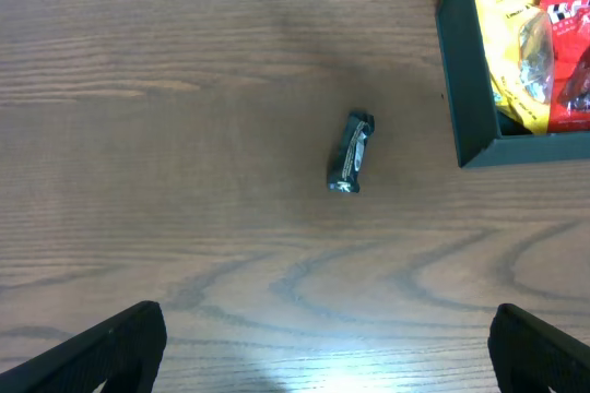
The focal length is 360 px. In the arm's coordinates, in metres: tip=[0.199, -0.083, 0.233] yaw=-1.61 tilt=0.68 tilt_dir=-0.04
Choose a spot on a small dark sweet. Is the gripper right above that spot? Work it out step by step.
Small dark sweet: at (344, 173)
Spot straight below the gripper: (323, 291)
Offset right in the picture ≈ 0.019 m
Offset up in the picture ≈ 0.109 m
Picture right, in the arm's axes = (cos(yaw), sin(yaw)) = (cos(-1.61), sin(-1.61)) = (-0.039, -0.999)
Picture up, in the arm's axes = (-sin(yaw), cos(yaw)) = (0.999, -0.039)
Move = offset right × picture right + offset up × picture up = 0.019 × (-0.039, -0.999) + 0.109 × (0.999, -0.039) = (0.108, -0.023) m
Goal = tip + move = (0.199, -0.083) + (0.108, -0.023) = (0.307, -0.106) m
Length of the move = √(0.108² + (-0.023)²) = 0.110 m
Lined up (within 0.02 m)? 0.110 ≥ 0.02, so no
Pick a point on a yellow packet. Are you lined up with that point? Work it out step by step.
Yellow packet: at (514, 22)
Spot straight below the gripper: (323, 291)
Offset right in the picture ≈ 0.168 m
Offset up in the picture ≈ 0.235 m
Picture right, in the arm's axes = (cos(yaw), sin(yaw)) = (cos(-1.61), sin(-1.61)) = (-0.039, -0.999)
Picture up, in the arm's axes = (-sin(yaw), cos(yaw)) = (0.999, -0.039)
Move = offset right × picture right + offset up × picture up = 0.168 × (-0.039, -0.999) + 0.235 × (0.999, -0.039) = (0.228, -0.177) m
Goal = tip + move = (0.199, -0.083) + (0.228, -0.177) = (0.427, -0.260) m
Length of the move = √(0.228² + (-0.177)²) = 0.289 m
Lined up (within 0.02 m)? 0.289 ≥ 0.02, so no
